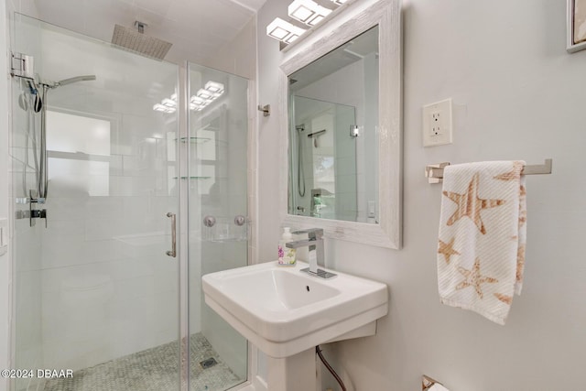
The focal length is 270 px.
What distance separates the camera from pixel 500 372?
0.74 m

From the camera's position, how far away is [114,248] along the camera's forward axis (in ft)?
6.03

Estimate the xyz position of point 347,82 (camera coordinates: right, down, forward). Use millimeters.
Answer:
(235, -486, 1165)

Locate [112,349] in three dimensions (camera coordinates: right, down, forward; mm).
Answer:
(-1202, 1023, 1795)

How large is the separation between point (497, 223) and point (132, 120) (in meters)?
2.06

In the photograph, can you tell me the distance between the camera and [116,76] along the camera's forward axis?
5.81 feet

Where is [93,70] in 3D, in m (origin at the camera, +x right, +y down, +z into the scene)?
(-1.25, -0.78, 1.70)

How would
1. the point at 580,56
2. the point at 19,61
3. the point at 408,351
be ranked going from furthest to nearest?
the point at 19,61 > the point at 408,351 > the point at 580,56

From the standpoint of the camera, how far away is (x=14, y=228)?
1.17 meters

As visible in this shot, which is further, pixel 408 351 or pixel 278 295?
pixel 278 295

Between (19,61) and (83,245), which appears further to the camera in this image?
(83,245)

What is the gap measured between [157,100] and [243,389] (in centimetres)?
203

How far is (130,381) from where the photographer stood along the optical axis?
1.68 metres

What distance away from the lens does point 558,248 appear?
0.65 meters

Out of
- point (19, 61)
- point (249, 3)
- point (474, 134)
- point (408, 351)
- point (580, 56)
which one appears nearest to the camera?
point (580, 56)

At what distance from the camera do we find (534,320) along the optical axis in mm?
680

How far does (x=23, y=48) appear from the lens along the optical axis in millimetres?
1262

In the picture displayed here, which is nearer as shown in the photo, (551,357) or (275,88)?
(551,357)

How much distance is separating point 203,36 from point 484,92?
192 cm

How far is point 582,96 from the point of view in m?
0.61

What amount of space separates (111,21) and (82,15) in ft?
0.48

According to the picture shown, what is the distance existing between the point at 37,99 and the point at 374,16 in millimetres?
1757

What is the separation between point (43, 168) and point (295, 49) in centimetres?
156
